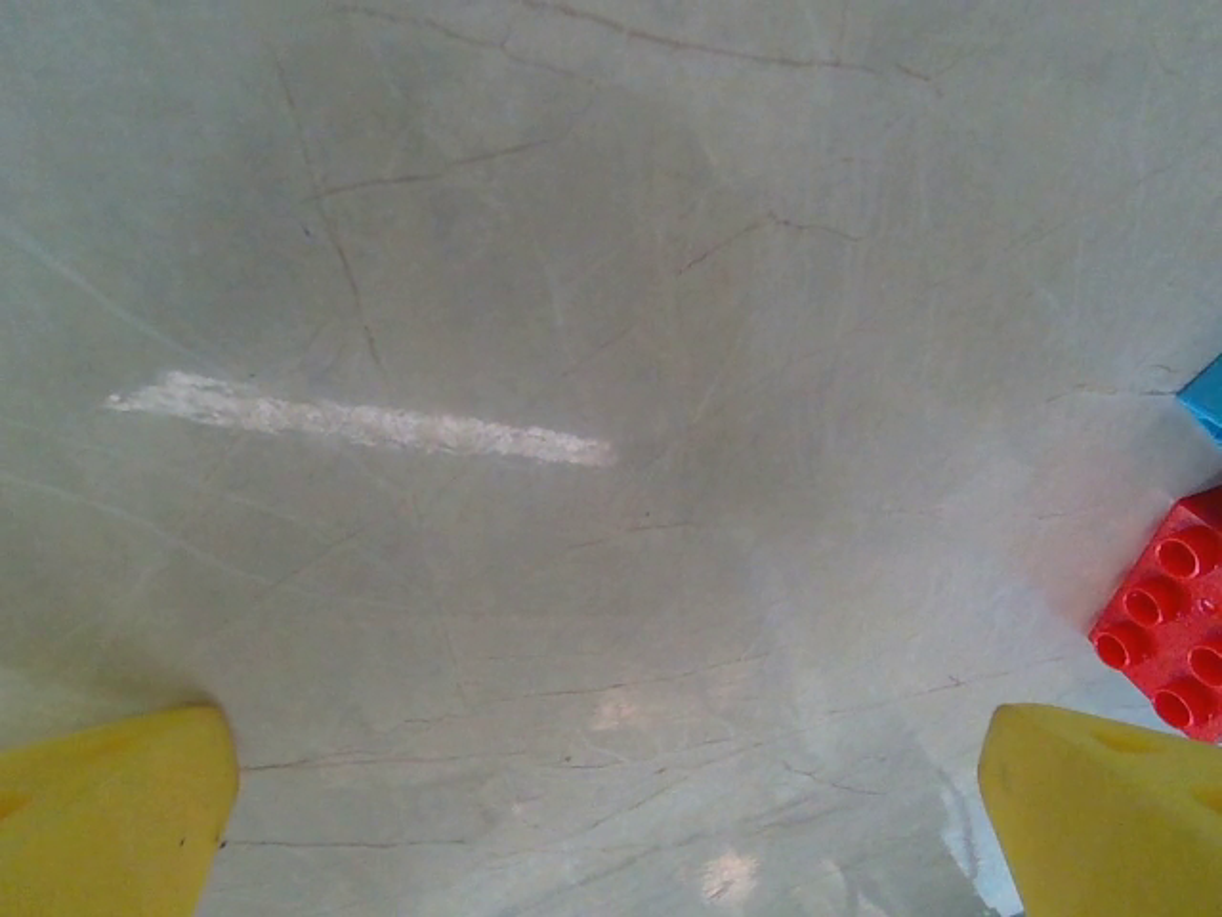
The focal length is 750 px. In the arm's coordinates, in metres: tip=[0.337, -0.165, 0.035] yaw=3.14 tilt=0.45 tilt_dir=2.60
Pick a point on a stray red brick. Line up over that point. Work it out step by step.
Stray red brick: at (1171, 612)
Where the gripper would land: (556, 637)
Gap right in the picture ≈ 0.132 m
Gap up in the picture ≈ -0.041 m, ignoring height (the point only appears above the landing spot because of the viewpoint)
Picture right, in the arm's axes = (cos(yaw), sin(yaw)) = (cos(3.14), sin(3.14)) = (-1.000, 0.002)
Picture up, in the arm's axes = (-sin(yaw), cos(yaw)) = (-0.002, -1.000)
Move = gap right × picture right + gap up × picture up = 0.132 × (-1.000, 0.002) + (-0.041) × (-0.002, -1.000) = (-0.132, 0.041) m
New position = tip + move = (0.337, -0.165) + (-0.132, 0.041) = (0.205, -0.124) m
Distance to move = √((-0.132)² + 0.041²) = 0.138 m
Lined up to begin with (within 0.02 m)? 0.138 ≥ 0.02, so no
